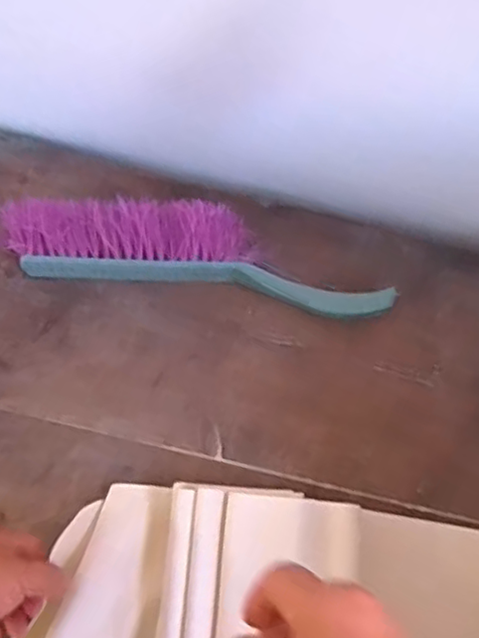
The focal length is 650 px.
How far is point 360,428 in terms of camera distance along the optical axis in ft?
1.88

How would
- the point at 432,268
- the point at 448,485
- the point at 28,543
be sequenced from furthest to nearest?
the point at 432,268 → the point at 448,485 → the point at 28,543

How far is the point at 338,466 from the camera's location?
56.4 cm

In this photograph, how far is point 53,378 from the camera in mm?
579

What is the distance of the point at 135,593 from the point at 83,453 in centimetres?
12.5

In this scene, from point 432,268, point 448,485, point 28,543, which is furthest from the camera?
point 432,268

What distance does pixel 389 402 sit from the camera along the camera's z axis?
1.898ft

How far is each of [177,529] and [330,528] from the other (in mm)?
121

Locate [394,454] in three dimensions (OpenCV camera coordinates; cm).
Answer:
(13.5, 11.9, 56.6)

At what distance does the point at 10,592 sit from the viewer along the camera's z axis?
42.9 centimetres

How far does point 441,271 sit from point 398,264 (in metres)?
0.04

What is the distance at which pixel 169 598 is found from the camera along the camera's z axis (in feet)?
1.65

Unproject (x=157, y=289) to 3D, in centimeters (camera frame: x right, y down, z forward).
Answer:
(-7.4, -2.6, 58.9)

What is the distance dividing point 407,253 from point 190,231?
0.702 ft

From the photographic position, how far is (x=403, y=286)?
0.62 m

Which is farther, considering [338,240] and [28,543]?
[338,240]

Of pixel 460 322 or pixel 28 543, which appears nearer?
pixel 28 543

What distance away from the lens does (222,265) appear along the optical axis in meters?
0.58

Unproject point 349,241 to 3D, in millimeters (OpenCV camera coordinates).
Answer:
(107, -74, 636)

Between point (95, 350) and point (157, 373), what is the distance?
0.196 ft

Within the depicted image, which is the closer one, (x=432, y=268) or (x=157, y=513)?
(x=157, y=513)

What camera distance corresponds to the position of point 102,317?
1.939 ft

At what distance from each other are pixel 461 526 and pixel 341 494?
10.4 cm
